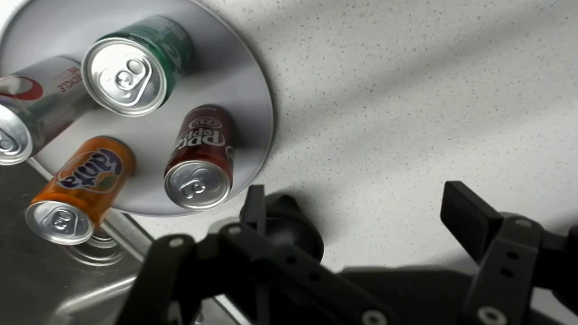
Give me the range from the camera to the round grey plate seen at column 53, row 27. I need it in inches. Around 11.6 in.
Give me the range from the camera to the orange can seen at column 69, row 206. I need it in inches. Around 11.0 in.
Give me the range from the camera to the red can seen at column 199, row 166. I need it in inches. Around 10.5 in.
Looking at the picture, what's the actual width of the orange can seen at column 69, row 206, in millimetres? Around 55 mm.
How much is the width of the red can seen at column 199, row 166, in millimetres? Around 52 mm.
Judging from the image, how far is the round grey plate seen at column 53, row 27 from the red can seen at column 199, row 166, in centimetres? Around 18.7 cm.
